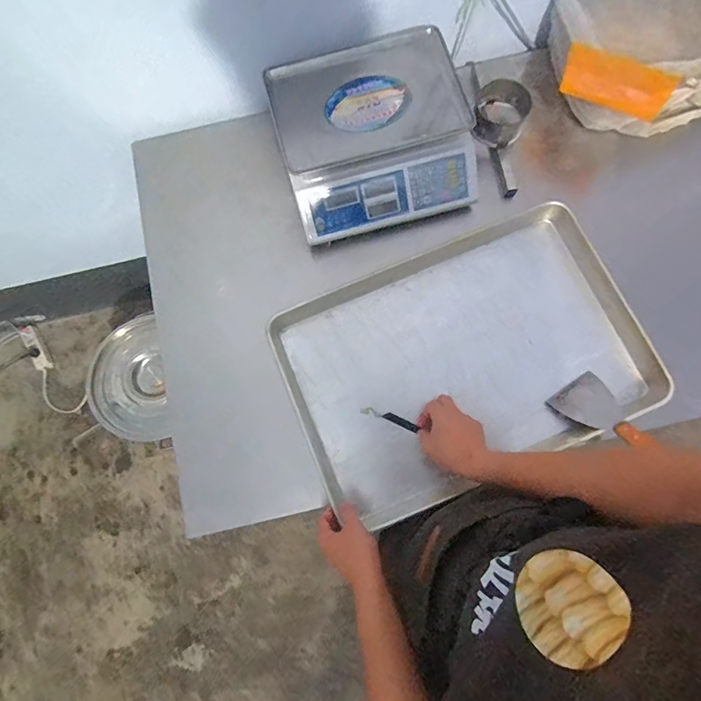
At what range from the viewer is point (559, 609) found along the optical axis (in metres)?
0.306

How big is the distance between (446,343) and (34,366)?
5.486 feet

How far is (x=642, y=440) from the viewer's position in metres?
0.616

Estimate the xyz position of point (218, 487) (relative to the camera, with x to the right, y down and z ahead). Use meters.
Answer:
(-0.243, 0.252, 0.734)

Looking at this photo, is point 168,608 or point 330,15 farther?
point 168,608

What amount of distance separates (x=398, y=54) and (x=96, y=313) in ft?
4.831

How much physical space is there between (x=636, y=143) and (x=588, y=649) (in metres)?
0.915

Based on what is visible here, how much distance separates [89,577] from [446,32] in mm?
1971

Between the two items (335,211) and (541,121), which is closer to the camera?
(335,211)

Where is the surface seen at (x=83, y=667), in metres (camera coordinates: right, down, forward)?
(-0.942, 1.117, 1.400)

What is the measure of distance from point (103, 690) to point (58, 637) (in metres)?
0.248

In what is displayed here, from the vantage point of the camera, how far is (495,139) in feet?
2.591

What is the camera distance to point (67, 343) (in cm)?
159.6

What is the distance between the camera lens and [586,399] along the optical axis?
0.687 metres

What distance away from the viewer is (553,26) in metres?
0.784

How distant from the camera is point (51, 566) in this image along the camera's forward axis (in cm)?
146.6

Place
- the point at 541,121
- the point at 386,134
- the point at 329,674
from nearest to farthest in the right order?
1. the point at 386,134
2. the point at 541,121
3. the point at 329,674

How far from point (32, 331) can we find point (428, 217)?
5.376 ft

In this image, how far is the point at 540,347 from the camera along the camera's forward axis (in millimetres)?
723

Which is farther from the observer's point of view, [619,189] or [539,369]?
[619,189]

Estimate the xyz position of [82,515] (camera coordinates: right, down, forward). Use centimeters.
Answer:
(-99.3, 61.2, 147.2)

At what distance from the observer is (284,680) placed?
1.373 m

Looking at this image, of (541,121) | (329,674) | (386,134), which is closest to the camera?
(386,134)
